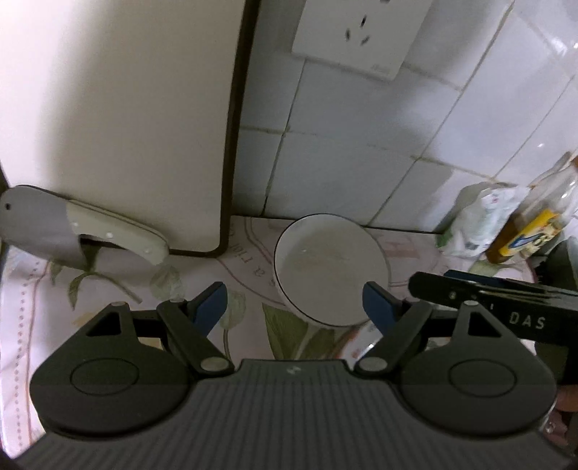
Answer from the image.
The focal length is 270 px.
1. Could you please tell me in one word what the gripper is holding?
Nothing
2. Of the wall socket near (361,32) and the cleaver near (72,231), which lies nearer to the camera?
the wall socket
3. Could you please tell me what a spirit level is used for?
Checking whether a surface is level
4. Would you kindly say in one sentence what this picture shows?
A black two-fingered gripper is open over a counter with a floral covering, with a white bowl-like object in front of it.
5. Say the depth of the point at (439,292). Give it in m.
about 0.142 m
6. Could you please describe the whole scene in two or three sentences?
A floral-patterned surface runs along a wall of pale tiles, with a wall socket near the top. A large white panel with a dark edge stands upright on the left, near a wide-bladed knife, and a white bowl-like object sits near the middle. A bottle with a yellowish label is on the right, and a black gripper reaches in from the bottom.
7. I need the actual distance from the point at (198,23) to the wall socket near (361,32), not the on-screen one. Give it in m.
about 0.118 m
8. Give the 3D distance separating the cleaver near (72,231) and the cutting board near (144,126). Give it in m.
about 0.151 m
